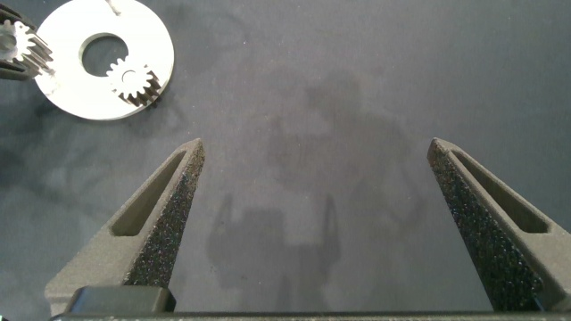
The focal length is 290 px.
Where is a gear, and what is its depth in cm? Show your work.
Location: (136, 86)
Endpoints: (111, 70), (158, 94)
Size in the image = √((158 - 111)² + (94 - 70)²) = 53 px
Actual size ≈ 5.0 cm
Depth = focal length × actual size / size in the image = 290 × 5.0 / 53 = 27.4 cm
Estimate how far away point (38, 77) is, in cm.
28.8
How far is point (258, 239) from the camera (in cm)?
29.0
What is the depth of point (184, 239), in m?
0.284
